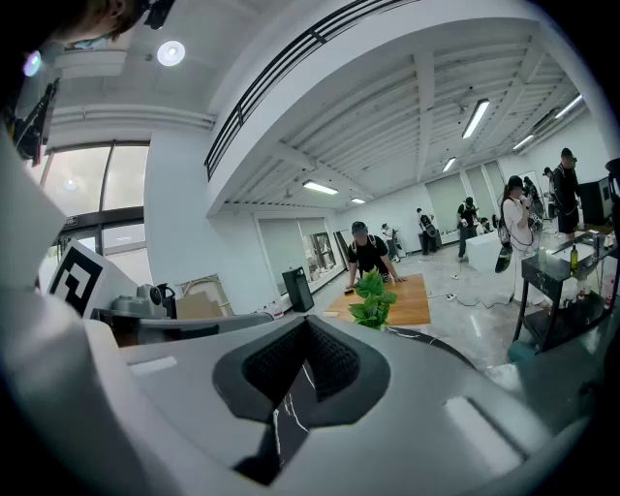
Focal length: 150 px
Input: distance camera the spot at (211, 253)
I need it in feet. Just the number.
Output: 8.2
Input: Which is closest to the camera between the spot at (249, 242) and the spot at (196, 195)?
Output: spot at (196, 195)
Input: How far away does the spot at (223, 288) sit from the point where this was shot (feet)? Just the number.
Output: 8.2
